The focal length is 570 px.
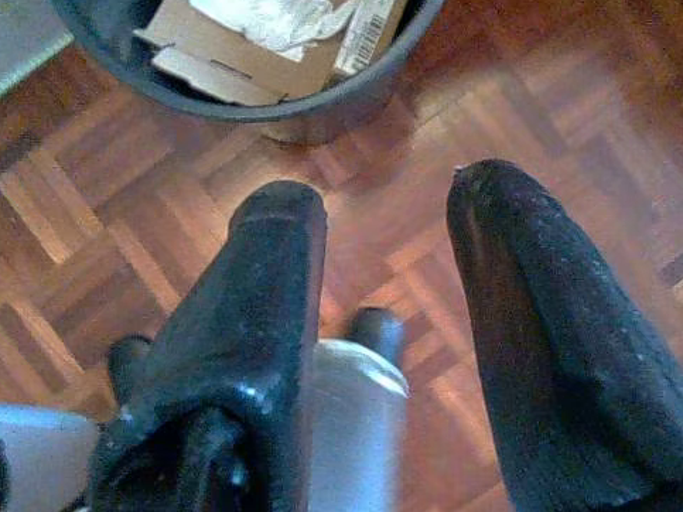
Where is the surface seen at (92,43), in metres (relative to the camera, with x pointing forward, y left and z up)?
(0.431, 0.184, 0.158)

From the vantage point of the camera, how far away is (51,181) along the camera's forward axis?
0.697m

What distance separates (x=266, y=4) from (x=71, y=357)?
1.537 feet

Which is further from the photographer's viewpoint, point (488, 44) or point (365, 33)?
point (488, 44)

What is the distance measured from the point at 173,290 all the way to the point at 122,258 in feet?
0.236

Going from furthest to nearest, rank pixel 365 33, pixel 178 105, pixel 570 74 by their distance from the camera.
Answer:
1. pixel 570 74
2. pixel 365 33
3. pixel 178 105

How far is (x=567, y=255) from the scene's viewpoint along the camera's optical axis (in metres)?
0.064

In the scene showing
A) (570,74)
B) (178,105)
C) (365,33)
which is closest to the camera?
(178,105)

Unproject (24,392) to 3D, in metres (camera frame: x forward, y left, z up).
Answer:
(0.704, 0.380, -0.164)

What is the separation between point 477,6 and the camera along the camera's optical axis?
664 millimetres

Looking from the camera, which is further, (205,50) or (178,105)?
(205,50)

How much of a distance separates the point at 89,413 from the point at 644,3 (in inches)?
32.61

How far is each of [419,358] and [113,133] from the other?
45.2cm

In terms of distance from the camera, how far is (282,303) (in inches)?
2.46

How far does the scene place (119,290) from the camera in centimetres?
69.5

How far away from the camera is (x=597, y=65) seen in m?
0.657

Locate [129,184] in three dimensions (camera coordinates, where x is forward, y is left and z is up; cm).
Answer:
(69.4, 25.3, 8.5)

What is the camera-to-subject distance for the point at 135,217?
0.693m

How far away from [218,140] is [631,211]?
0.503 metres

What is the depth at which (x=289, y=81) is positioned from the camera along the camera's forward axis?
527 millimetres

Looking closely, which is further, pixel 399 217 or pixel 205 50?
pixel 399 217

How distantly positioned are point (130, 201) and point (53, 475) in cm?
38.5

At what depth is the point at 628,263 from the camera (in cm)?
66.2
